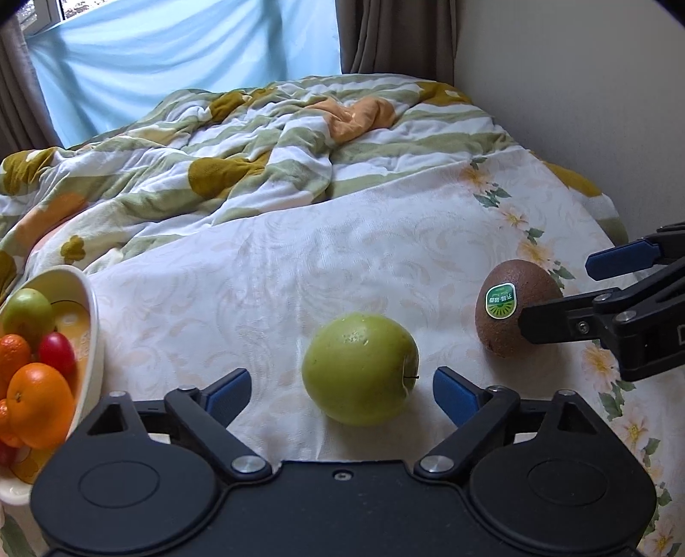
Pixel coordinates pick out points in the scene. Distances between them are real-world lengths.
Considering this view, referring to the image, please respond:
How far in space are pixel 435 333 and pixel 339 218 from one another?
0.388ft

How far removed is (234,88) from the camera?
1.056 metres

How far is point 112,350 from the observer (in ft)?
0.589

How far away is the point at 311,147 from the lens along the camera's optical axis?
562mm

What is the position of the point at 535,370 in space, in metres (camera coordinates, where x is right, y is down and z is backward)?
(0.115, 0.042, -0.163)

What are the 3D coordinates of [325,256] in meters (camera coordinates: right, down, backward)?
(-0.012, -0.030, -0.216)

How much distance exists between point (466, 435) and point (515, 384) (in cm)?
11.2

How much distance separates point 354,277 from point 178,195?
0.490 metres

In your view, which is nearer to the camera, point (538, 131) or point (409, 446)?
point (409, 446)

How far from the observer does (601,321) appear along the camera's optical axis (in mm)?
82

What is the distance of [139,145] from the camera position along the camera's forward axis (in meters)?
0.620

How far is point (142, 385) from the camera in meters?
0.166

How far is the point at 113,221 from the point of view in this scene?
49.8 centimetres

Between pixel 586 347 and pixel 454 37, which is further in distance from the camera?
pixel 454 37

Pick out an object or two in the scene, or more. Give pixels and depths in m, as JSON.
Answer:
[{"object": "wall", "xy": [577, 85], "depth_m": 0.480}, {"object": "white floral cloth", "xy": [299, 265], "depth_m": 0.211}, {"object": "green apple", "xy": [360, 367], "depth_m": 0.126}]

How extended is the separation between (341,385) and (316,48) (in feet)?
4.612

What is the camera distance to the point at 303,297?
0.646 ft

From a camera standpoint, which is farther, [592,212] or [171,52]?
[171,52]
